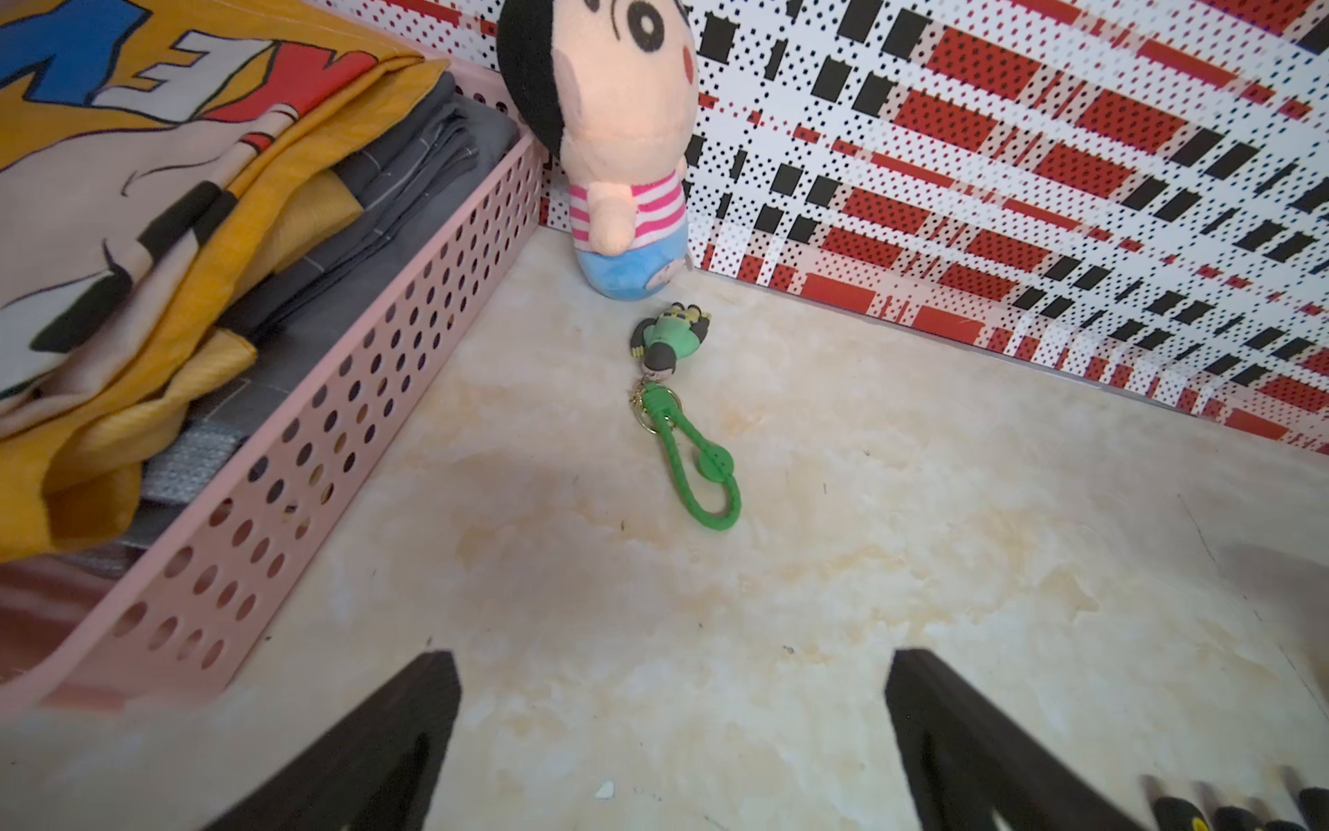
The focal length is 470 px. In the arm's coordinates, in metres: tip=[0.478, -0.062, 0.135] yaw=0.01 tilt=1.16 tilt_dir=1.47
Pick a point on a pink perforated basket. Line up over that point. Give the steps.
Pink perforated basket: at (168, 630)
Going straight down, the gripper lands at: (595, 743)
Offset right in the picture: about -0.131 m
Offset up in the picture: about 0.017 m
Picture right, in the arm's axes = (cos(yaw), sin(yaw)) = (cos(0.01), sin(0.01)) = (1.000, 0.010)
Picture up, in the arm's axes = (-sin(yaw), cos(yaw)) = (-0.010, 1.000)
Move = offset right * picture right + offset up * picture up = -0.131 * (1.000, 0.010) + 0.017 * (-0.010, 1.000) = (-0.131, 0.016) m
New position = tip + move = (0.478, -0.062) + (-0.131, 0.016) = (0.347, -0.046) m
Length of the move = sqrt((-0.131)^2 + 0.016^2) = 0.132 m
Lined up already (within 0.02 m)? 0.132 >= 0.02, so no
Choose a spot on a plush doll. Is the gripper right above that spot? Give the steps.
Plush doll: at (597, 61)
Going straight down, the gripper lands at: (595, 743)
Offset right in the picture: about -0.042 m
Offset up in the picture: about 0.229 m
Picture right, in the arm's axes = (cos(yaw), sin(yaw)) = (cos(0.01), sin(0.01)) = (1.000, 0.010)
Picture up, in the arm's axes = (-sin(yaw), cos(yaw)) = (-0.010, 1.000)
Move = offset right * picture right + offset up * picture up = -0.042 * (1.000, 0.010) + 0.229 * (-0.010, 1.000) = (-0.044, 0.229) m
New position = tip + move = (0.478, -0.062) + (-0.044, 0.229) = (0.434, 0.167) m
Length of the move = sqrt((-0.044)^2 + 0.229^2) = 0.233 m
Lined up (within 0.02 m)? 0.233 >= 0.02, so no
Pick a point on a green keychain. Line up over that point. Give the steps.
Green keychain: at (666, 338)
Going straight down, the gripper lands at: (595, 743)
Offset right in the picture: about 0.022 m
Offset up in the picture: about 0.201 m
Picture right, in the arm's axes = (cos(yaw), sin(yaw)) = (cos(0.01), sin(0.01)) = (1.000, 0.010)
Picture up, in the arm's axes = (-sin(yaw), cos(yaw)) = (-0.010, 1.000)
Move = offset right * picture right + offset up * picture up = 0.022 * (1.000, 0.010) + 0.201 * (-0.010, 1.000) = (0.020, 0.201) m
New position = tip + move = (0.478, -0.062) + (0.020, 0.201) = (0.498, 0.139) m
Length of the move = sqrt(0.020^2 + 0.201^2) = 0.202 m
Lined up already (within 0.02 m)? 0.202 >= 0.02, so no
